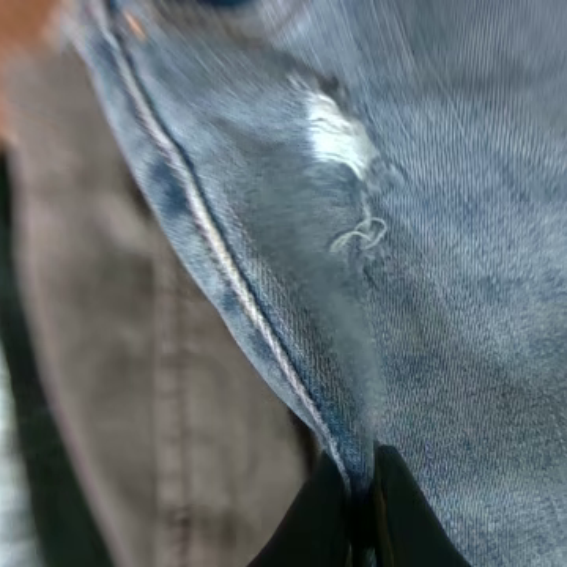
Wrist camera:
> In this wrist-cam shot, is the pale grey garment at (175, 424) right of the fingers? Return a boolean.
false
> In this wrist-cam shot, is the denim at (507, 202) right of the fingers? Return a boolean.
true
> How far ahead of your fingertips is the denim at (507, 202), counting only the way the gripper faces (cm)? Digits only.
5.1
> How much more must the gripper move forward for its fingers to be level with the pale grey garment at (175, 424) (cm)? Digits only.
2.1
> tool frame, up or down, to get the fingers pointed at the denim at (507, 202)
up
